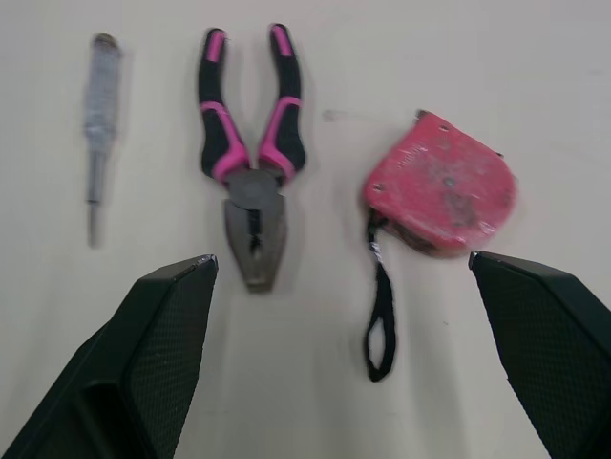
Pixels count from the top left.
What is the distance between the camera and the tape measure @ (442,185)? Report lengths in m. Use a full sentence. The camera sees the tape measure @ (442,185) at a depth of 0.154 m.
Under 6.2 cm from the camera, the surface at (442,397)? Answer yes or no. No.
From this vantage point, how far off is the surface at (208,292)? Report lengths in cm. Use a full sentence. In this image, the depth of the surface at (208,292) is roughly 9.7 cm.
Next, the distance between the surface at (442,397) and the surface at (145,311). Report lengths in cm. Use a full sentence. A straight line from the surface at (442,397) to the surface at (145,311) would be 10.9 cm long.
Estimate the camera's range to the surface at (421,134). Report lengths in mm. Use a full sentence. The surface at (421,134) has a depth from the camera of 166 mm.
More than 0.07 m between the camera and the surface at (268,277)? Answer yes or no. Yes.
